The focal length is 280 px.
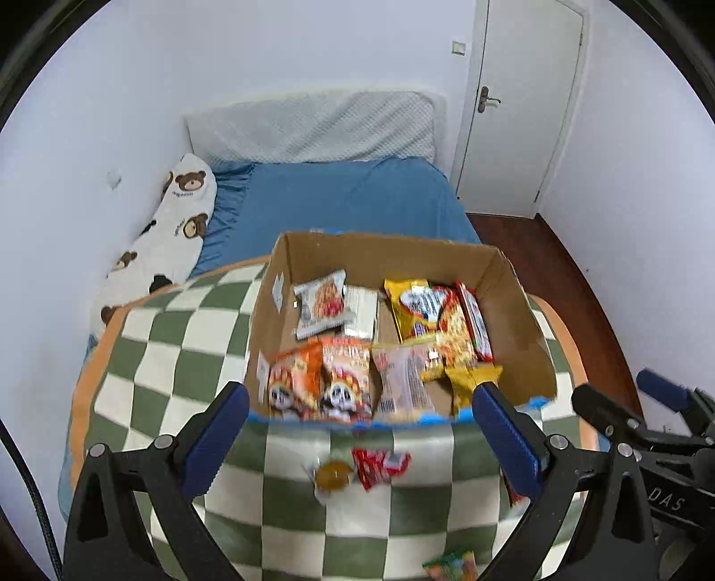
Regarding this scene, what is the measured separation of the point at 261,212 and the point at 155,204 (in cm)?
59.2

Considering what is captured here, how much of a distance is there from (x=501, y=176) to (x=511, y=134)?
1.196 feet

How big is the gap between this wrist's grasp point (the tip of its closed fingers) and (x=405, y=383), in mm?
178

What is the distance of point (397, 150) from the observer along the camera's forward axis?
1464 mm

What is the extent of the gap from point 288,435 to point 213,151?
1.712m

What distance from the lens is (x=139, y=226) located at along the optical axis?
92.0 cm

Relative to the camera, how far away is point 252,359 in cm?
24.6

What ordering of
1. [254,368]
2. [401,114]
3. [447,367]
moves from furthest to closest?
1. [401,114]
2. [447,367]
3. [254,368]

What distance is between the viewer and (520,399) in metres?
0.299

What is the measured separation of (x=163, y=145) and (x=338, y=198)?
103.2 centimetres

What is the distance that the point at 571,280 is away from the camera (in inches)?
63.11

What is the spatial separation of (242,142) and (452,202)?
4.085 feet

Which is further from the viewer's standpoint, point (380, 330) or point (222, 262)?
point (222, 262)

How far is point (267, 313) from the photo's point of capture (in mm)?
308

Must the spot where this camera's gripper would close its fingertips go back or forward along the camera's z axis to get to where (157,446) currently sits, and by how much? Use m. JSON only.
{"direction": "back", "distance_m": 0.073}

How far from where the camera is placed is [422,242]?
0.371 m

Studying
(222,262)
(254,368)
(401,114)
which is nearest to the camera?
(254,368)

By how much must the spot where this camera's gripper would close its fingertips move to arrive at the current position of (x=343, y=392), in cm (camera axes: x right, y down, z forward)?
(-1.6, 6.7, 16.6)

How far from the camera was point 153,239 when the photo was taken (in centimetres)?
89.9

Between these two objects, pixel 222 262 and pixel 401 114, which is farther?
pixel 401 114

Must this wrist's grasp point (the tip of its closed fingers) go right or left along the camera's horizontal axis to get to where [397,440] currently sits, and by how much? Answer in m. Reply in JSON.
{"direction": "right", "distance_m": 0.049}

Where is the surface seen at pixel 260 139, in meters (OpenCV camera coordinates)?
(-0.571, -0.960, 1.333)

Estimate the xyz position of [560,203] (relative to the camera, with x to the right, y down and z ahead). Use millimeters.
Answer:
(1642, -801, 1649)

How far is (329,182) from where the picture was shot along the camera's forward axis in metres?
1.289

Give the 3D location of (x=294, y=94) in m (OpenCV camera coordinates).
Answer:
(-0.351, -1.160, 1.175)

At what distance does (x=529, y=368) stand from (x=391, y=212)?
37.96 inches
